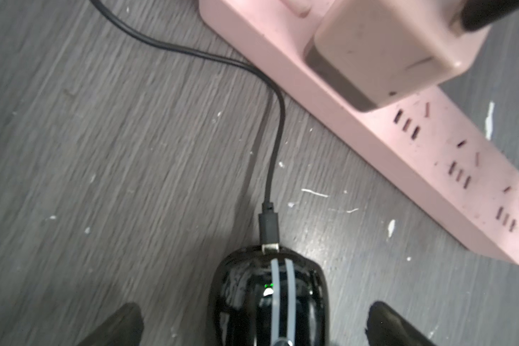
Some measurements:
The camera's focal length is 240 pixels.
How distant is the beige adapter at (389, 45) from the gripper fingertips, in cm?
10.3 centimetres.
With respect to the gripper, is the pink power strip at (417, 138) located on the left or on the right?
Right.
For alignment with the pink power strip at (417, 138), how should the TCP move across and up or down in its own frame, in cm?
8.6 centimetres right; 5.1 centimetres up.
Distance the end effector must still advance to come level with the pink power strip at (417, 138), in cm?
5.6 centimetres.
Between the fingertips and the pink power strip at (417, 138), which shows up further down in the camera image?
The fingertips.
